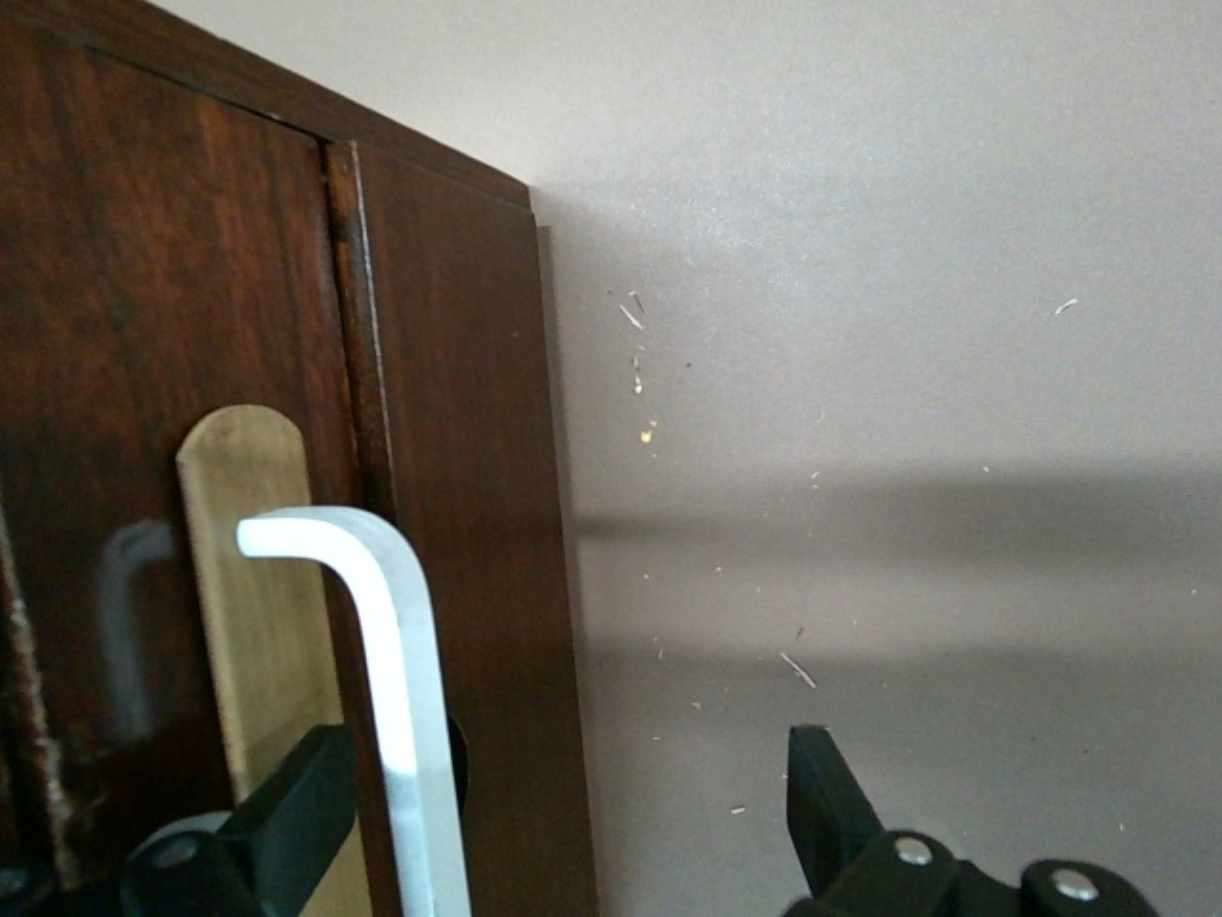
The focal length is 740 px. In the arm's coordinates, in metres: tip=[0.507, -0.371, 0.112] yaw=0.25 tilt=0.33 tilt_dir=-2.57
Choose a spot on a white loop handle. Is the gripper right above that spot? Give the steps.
White loop handle: pixel (392, 669)
Where the gripper would land: (689, 573)
Offset right in the picture ≈ -0.020 m
Offset up in the picture ≈ 0.032 m (measured parallel to the ground, though from here the point appears below the landing spot)
Picture right, in the arm's axes = (cos(yaw), sin(yaw)) = (cos(0.25), sin(0.25)) = (0.969, 0.247)
Picture up, in the arm's axes = (-sin(yaw), cos(yaw)) = (-0.247, 0.969)
Move = offset right × picture right + offset up × picture up = -0.020 × (0.969, 0.247) + 0.032 × (-0.247, 0.969) = (-0.027, 0.026) m
New position = tip + move = (0.507, -0.371) + (-0.027, 0.026) = (0.480, -0.345) m
Length of the move = √((-0.027)² + 0.026²) = 0.037 m
Lined up (within 0.02 m)? 0.037 ≥ 0.02, so no
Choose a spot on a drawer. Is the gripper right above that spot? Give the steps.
Drawer: pixel (212, 478)
Where the gripper would land: (689, 573)
Offset right in the picture ≈ -0.052 m
Offset up in the picture ≈ 0.066 m
Picture right, in the arm's axes = (cos(yaw), sin(yaw)) = (cos(0.25), sin(0.25)) = (0.969, 0.247)
Picture up, in the arm's axes = (-sin(yaw), cos(yaw)) = (-0.247, 0.969)
Move = offset right × picture right + offset up × picture up = -0.052 × (0.969, 0.247) + 0.066 × (-0.247, 0.969) = (-0.067, 0.051) m
New position = tip + move = (0.507, -0.371) + (-0.067, 0.051) = (0.440, -0.320) m
Length of the move = √((-0.067)² + 0.051²) = 0.084 m
Lined up (within 0.02 m)? 0.084 ≥ 0.02, so no
